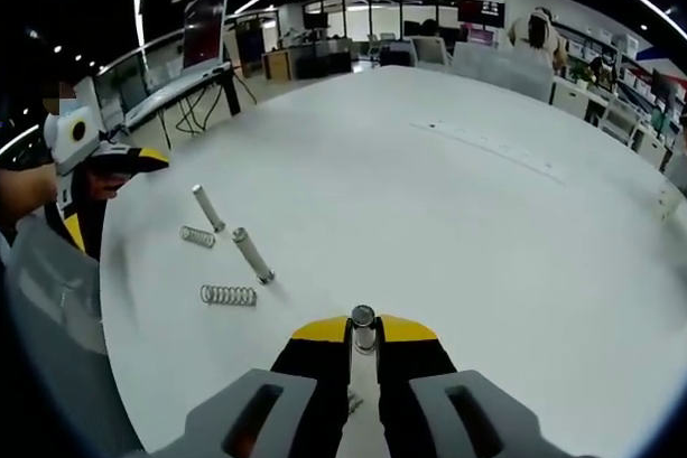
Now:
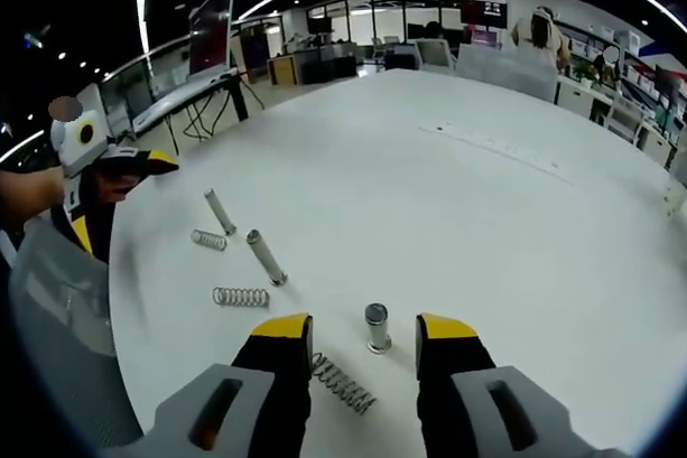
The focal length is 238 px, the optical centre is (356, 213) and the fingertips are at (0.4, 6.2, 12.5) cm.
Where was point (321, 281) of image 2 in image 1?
[309, 280]
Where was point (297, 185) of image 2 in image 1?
[287, 181]
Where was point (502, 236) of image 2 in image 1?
[494, 237]
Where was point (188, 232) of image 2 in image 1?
[177, 228]
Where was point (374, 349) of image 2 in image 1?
[362, 350]
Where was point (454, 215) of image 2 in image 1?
[446, 214]
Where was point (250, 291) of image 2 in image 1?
[237, 289]
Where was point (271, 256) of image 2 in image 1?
[258, 255]
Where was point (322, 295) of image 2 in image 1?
[309, 293]
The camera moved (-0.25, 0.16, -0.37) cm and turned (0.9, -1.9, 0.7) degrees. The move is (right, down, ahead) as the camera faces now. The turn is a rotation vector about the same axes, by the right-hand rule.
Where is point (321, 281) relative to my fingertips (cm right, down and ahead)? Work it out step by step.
Match in image 1: (309, 280)
Lens distortion: small
Corrected for the turn = (309, 280) rotated by (-0.9, 1.9, -0.7) degrees = (318, 284)
Parallax in x = 318 − 321 = -3 px, too small to triangulate
Depth ≈ 19.0 cm
Right of the camera ≈ -2.9 cm
Down from the camera ≈ 5.6 cm
Offset = (right, down, depth) − fingertips = (-2.9, 5.6, 19.0) − (0.4, 6.2, 12.5) = (-3.3, -0.6, 6.5) cm
Between the fingers? no
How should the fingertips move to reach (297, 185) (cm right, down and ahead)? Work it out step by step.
Match in image 1: (287, 181)
Lens distortion: small
Corrected for the turn = (287, 181) rotated by (-0.9, 1.9, -0.7) degrees = (295, 186)
Parallax in x = 295 − 297 = -2 px, too small to triangulate
Depth ≈ 29.8 cm
Right of the camera ≈ -7.6 cm
Down from the camera ≈ -3.7 cm
Offset = (right, down, depth) − fingertips = (-7.6, -3.7, 29.8) − (0.4, 6.2, 12.5) = (-8.0, -9.9, 17.3) cm
Between the fingers? no
